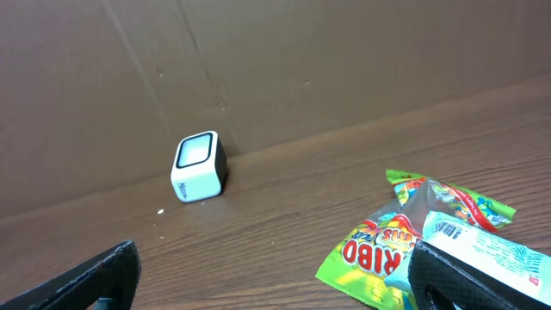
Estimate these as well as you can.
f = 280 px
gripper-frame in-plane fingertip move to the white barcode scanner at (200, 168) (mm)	135 left, 163 down
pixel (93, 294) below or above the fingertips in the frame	below
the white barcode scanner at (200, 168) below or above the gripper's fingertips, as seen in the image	above
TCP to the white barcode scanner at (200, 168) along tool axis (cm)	38
